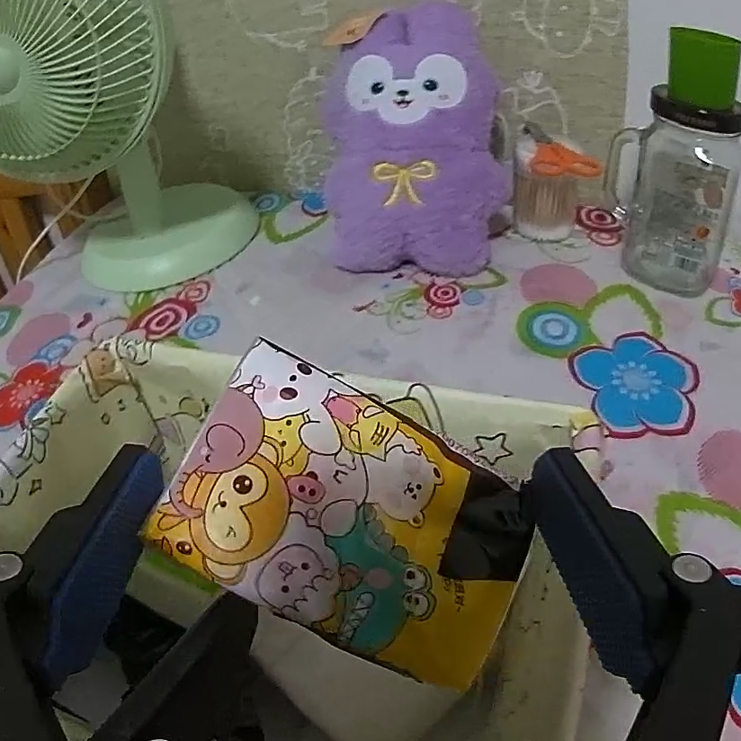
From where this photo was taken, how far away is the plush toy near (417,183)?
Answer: 376 millimeters
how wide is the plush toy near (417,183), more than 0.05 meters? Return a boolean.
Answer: true
